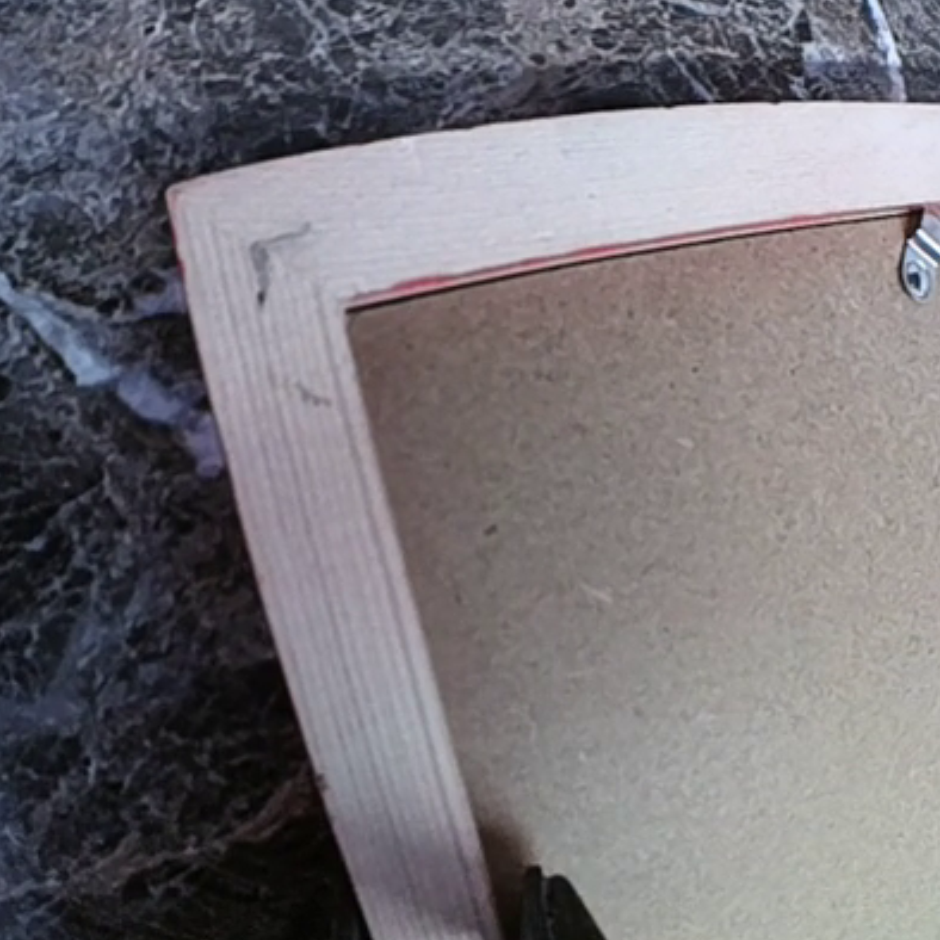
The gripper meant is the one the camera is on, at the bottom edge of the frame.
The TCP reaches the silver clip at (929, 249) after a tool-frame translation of 3in to the right, 3in up and 2in forward.
